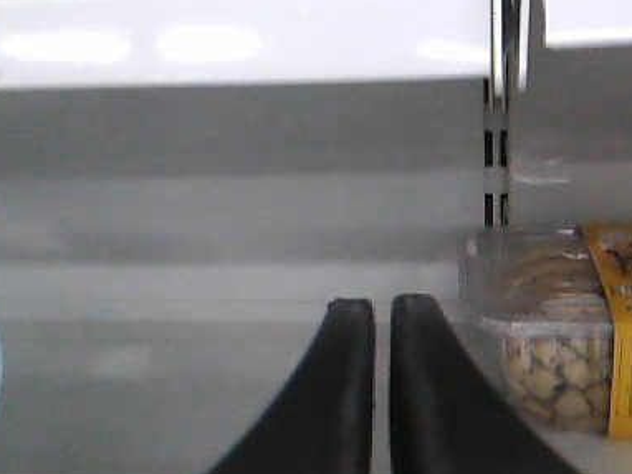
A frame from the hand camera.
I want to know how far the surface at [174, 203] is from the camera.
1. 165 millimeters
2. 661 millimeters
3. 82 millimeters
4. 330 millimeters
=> 2
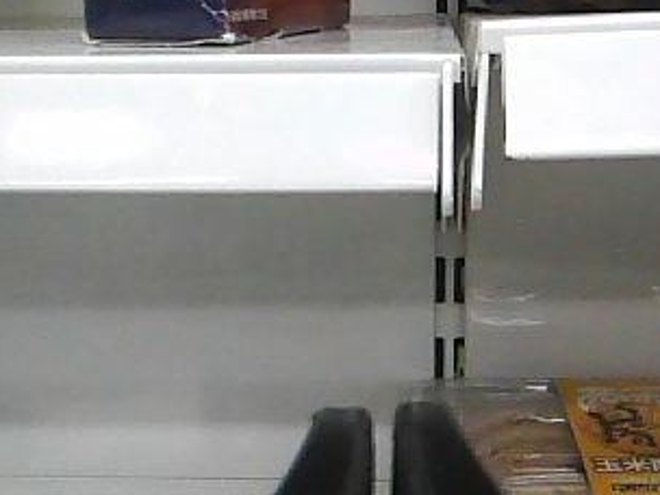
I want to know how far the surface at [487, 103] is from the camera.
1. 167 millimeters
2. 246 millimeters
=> 2
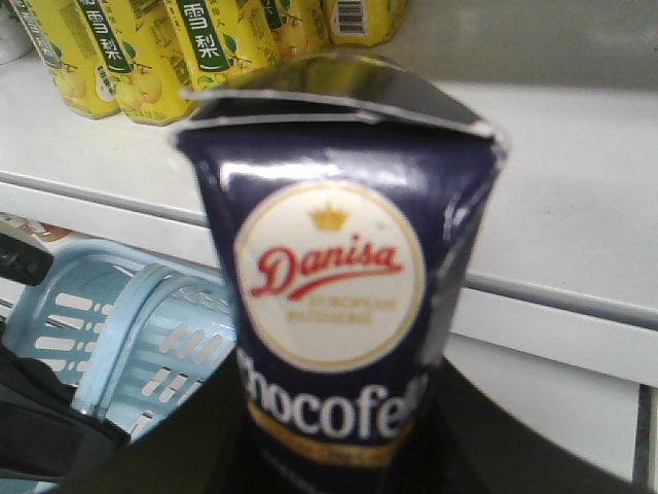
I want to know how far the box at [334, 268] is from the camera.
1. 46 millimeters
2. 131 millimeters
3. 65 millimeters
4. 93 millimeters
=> 3
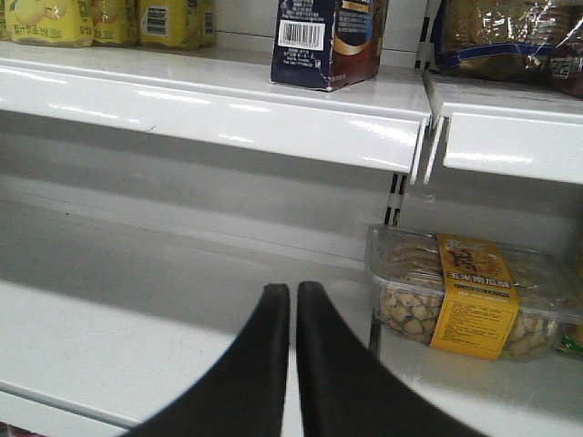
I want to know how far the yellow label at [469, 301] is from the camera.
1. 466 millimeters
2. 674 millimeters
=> 1
